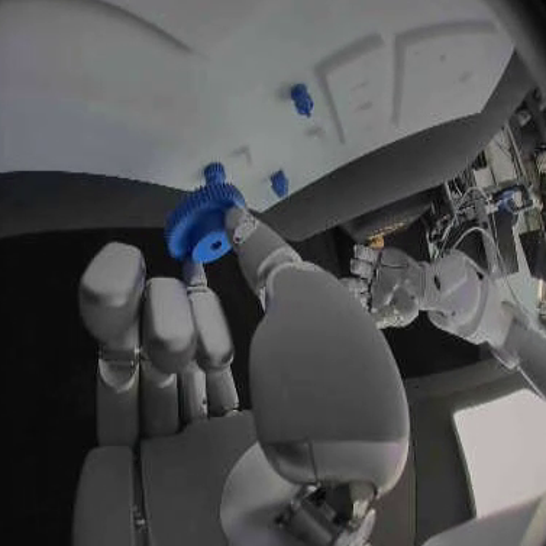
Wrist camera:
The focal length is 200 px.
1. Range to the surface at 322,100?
5.7 in
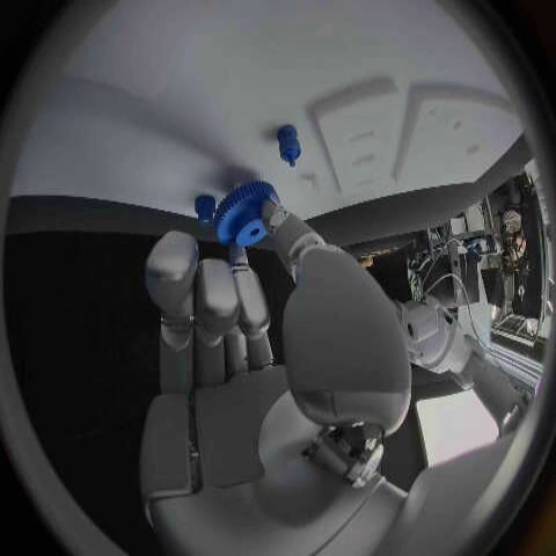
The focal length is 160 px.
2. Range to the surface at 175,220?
7.1 in
